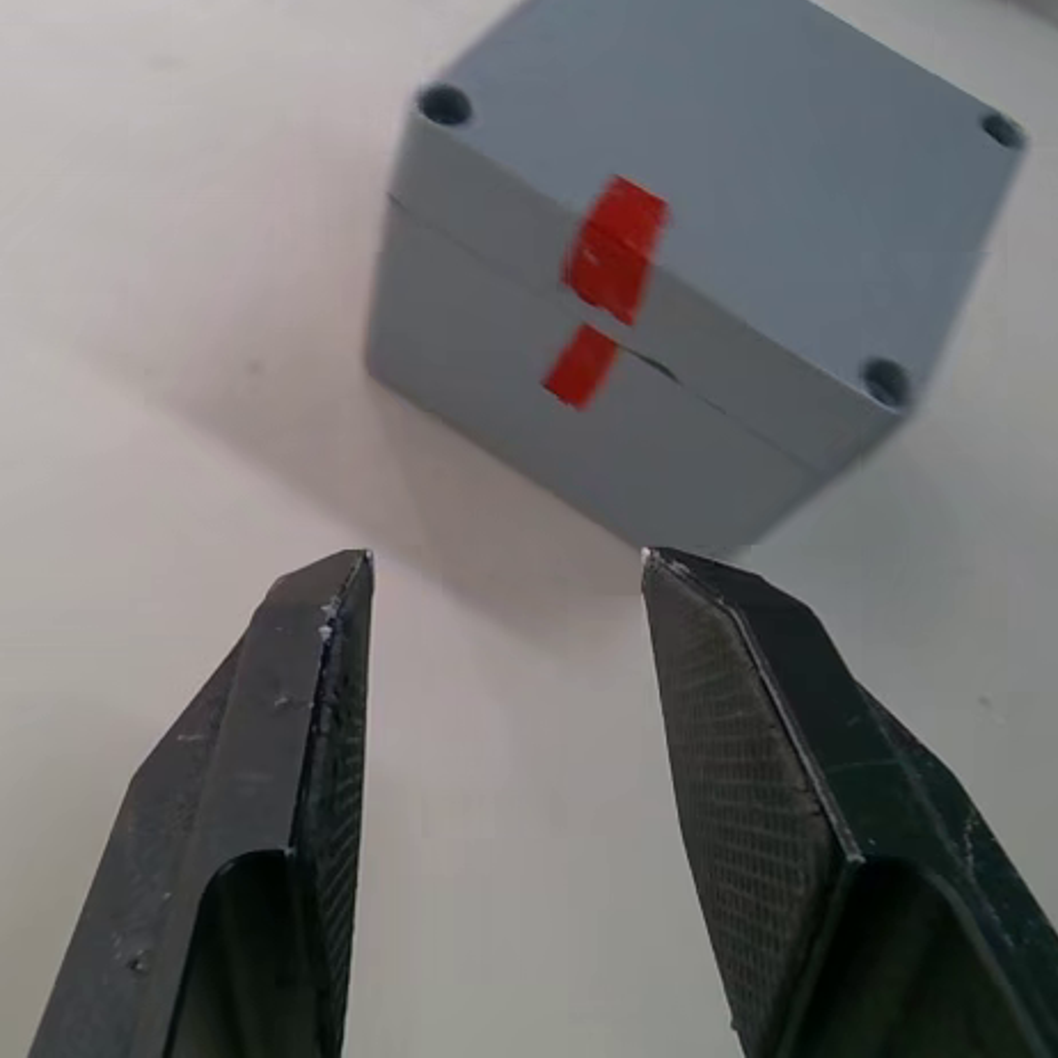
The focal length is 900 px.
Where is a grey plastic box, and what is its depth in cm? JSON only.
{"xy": [608, 431], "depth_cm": 15.4}
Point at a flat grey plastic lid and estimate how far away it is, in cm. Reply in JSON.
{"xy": [708, 175], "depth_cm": 13.2}
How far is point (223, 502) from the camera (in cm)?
16.4
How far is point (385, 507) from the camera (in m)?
0.17
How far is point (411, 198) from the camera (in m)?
0.14
